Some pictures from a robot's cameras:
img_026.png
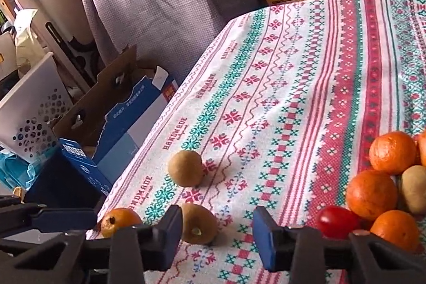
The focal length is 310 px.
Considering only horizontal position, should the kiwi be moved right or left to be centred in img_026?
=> Left
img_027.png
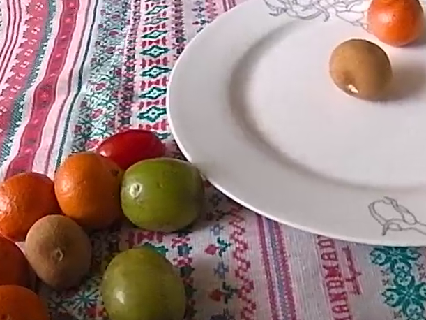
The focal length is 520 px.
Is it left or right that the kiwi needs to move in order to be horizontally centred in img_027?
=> Right
